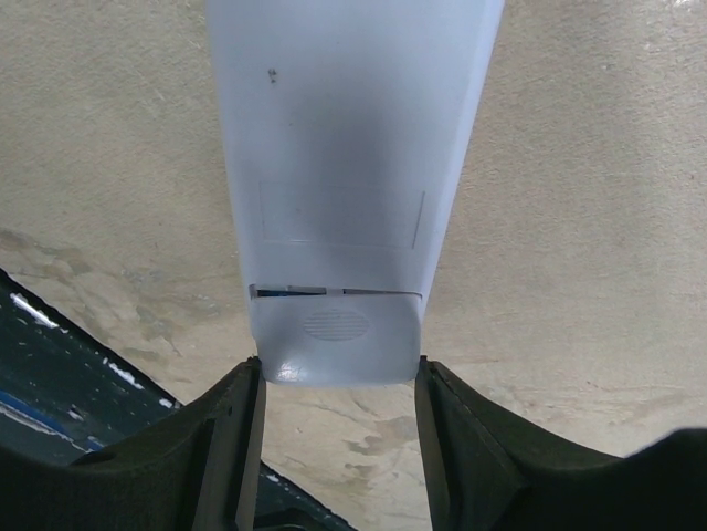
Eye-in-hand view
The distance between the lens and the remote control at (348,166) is 10.2 centimeters.
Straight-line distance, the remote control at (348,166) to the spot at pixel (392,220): 1.7 centimeters.
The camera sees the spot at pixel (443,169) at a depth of 10.4 centimeters.
